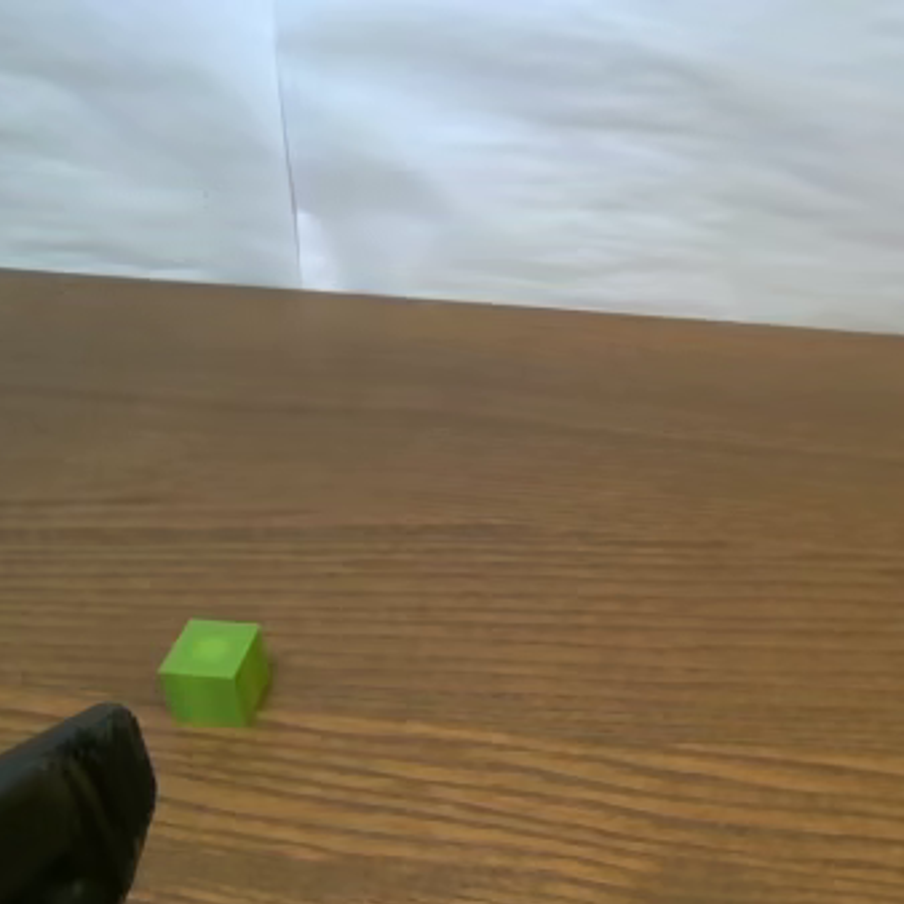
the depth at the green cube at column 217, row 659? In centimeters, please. around 30.6 cm
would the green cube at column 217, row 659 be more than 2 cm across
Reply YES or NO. YES
